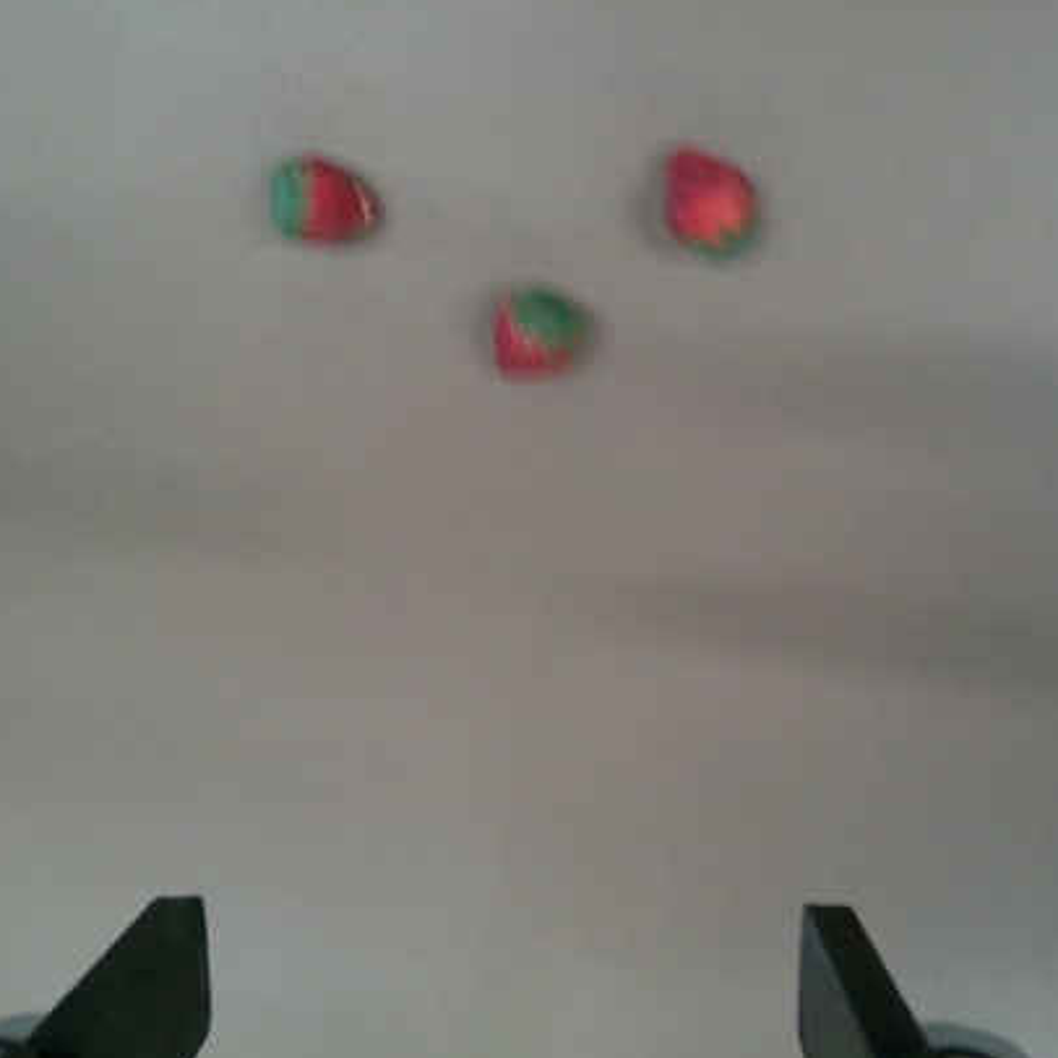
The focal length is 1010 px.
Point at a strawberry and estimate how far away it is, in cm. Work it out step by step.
Location: (321, 201)
Edge pixels: (272, 199), (373, 199)
Apparent size = 373 - 272 = 101 px
Physical size: about 3.6 cm
Depth = focal length * physical size / apparent size = 1010 * 3.6 / 101 = 36.0 cm
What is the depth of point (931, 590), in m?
0.417
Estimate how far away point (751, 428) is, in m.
0.395
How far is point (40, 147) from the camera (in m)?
0.368
